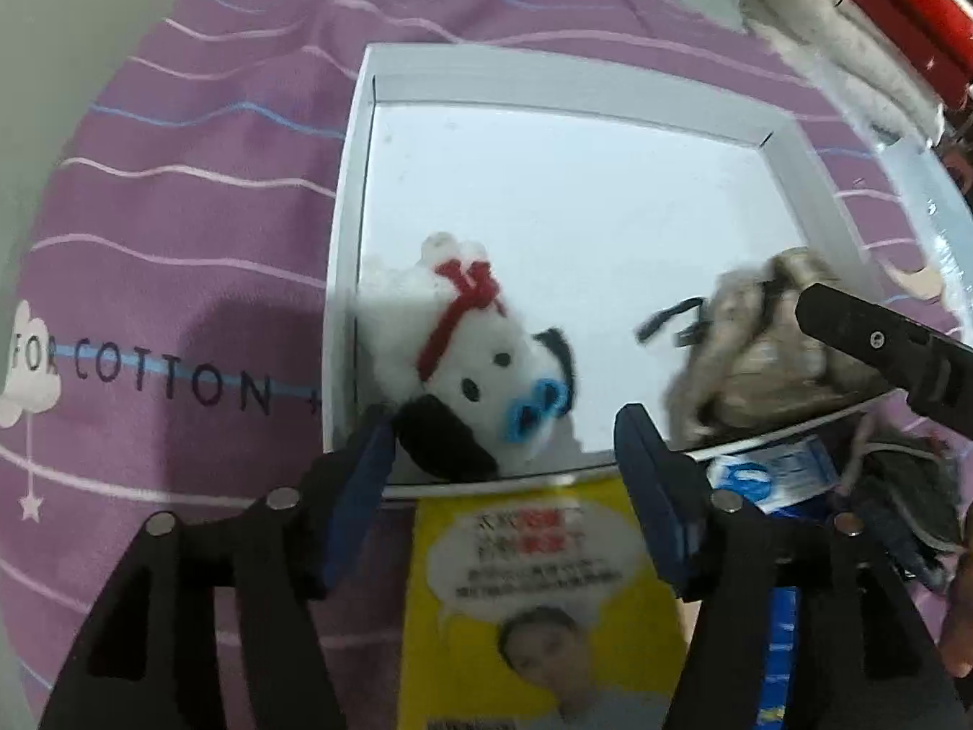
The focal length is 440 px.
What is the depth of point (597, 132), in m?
0.231
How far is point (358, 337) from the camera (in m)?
0.130
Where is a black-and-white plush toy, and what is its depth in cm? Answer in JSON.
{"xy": [477, 390], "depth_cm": 12.6}
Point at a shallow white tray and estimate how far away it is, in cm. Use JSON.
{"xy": [609, 189], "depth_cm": 21.5}
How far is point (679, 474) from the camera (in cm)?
8.4
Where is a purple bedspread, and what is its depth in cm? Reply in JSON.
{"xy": [176, 260], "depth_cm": 12.9}
